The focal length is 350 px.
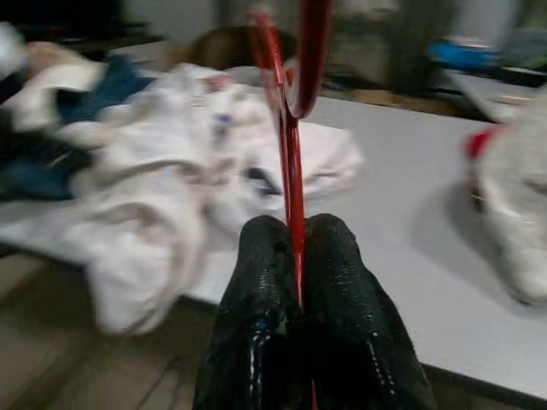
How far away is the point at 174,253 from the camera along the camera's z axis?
298mm

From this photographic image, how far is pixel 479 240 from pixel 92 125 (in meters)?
0.450

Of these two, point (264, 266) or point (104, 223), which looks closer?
point (264, 266)

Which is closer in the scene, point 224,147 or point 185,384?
point 224,147

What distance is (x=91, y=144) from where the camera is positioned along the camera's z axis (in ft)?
1.208

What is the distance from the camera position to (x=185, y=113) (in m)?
0.401

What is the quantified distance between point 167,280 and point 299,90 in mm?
242

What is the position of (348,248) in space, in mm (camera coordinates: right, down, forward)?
(16, 10, 76)

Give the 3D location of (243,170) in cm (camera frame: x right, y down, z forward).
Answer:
(-3.3, -3.3, 36.3)

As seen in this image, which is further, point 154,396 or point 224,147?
point 154,396

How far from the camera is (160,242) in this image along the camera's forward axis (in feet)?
0.973

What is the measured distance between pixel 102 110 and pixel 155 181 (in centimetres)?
18.7

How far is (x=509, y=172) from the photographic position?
0.328 metres

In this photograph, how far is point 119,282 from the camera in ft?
0.879

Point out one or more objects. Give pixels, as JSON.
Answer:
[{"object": "red hanger", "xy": [285, 129]}]

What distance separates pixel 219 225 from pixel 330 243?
27.2 cm

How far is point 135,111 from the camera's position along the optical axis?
41.7 centimetres

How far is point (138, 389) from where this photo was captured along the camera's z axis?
86.5 centimetres
